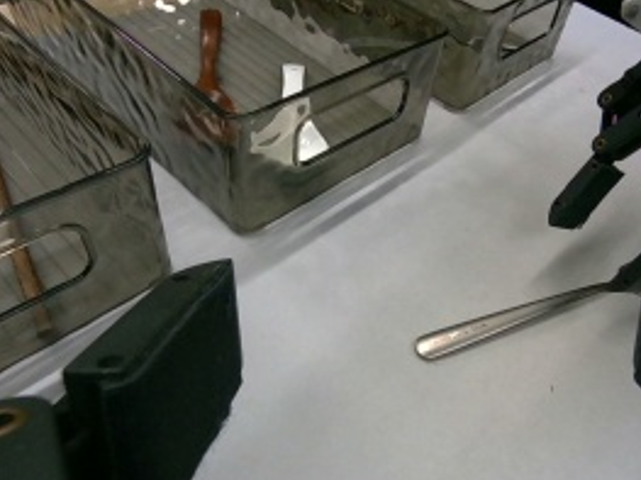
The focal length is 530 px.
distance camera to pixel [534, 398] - 23.1 centimeters.
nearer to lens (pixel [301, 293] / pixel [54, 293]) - Pixel [54, 293].
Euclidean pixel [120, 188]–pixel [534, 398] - 19.7 centimeters.
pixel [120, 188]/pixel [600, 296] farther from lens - Pixel [600, 296].
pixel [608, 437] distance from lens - 21.9 centimeters.
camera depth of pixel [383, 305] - 26.2 centimeters.
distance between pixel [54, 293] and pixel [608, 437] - 24.1 centimeters.
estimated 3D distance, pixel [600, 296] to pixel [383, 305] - 12.2 centimeters.
